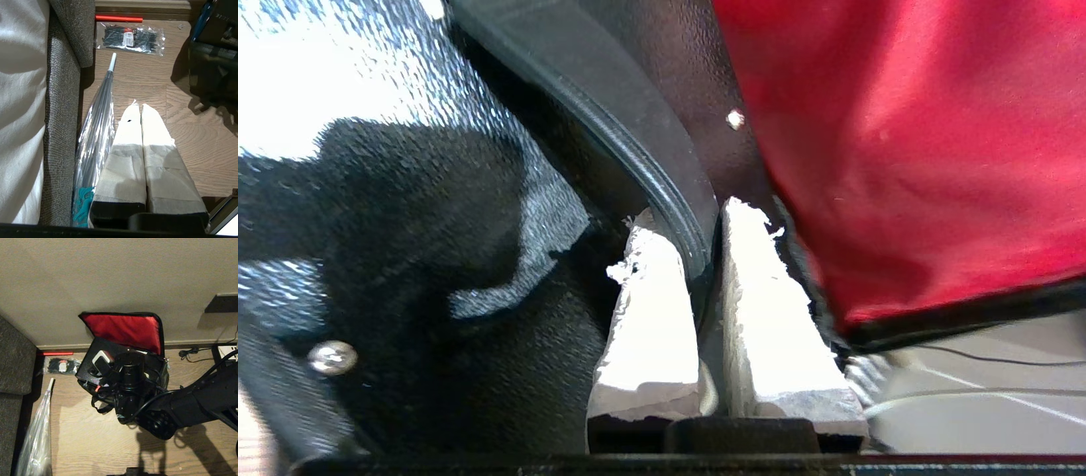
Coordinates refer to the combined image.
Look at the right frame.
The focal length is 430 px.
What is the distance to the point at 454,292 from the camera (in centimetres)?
11.7

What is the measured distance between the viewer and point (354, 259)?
0.329ft

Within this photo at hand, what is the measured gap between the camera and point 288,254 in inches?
3.71

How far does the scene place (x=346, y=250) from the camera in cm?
9.9
